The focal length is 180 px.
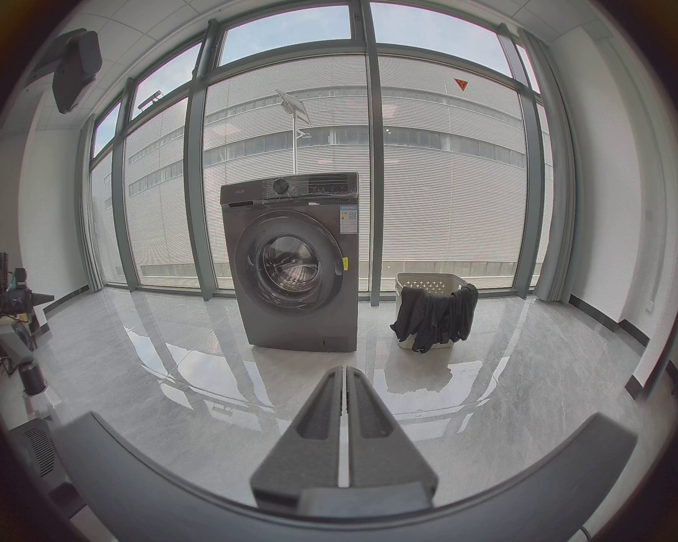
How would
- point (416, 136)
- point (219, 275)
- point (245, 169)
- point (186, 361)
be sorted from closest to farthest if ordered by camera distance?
point (186, 361) → point (416, 136) → point (245, 169) → point (219, 275)

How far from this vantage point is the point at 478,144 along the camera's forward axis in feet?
3.413

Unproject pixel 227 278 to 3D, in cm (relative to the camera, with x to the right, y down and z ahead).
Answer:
(-101.4, 6.3, 150.8)

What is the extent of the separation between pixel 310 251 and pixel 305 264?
0.069m

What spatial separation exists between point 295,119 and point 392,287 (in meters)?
1.503

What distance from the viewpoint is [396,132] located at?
107.5 centimetres

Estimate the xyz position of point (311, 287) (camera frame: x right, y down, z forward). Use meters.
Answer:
(-0.121, 0.072, 0.797)

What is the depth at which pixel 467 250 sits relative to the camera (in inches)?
52.45

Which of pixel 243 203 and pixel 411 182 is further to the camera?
pixel 411 182

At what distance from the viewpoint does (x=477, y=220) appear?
4.094 ft

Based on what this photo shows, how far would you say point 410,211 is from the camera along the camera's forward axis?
4.162 ft

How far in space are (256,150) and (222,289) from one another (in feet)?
4.053

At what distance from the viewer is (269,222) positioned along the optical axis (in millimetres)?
689

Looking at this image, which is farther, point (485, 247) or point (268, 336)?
point (485, 247)

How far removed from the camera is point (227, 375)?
0.705 metres

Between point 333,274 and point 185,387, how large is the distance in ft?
2.841

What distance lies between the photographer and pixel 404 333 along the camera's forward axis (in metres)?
0.777

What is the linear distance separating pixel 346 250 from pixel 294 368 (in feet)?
1.941

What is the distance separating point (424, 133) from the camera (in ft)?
3.478

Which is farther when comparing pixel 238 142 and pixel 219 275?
pixel 219 275

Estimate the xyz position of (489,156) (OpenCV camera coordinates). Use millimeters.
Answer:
(1206, -929, 1061)

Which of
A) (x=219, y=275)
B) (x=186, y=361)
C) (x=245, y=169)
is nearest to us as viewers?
(x=186, y=361)

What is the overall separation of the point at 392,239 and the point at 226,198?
1.111 m
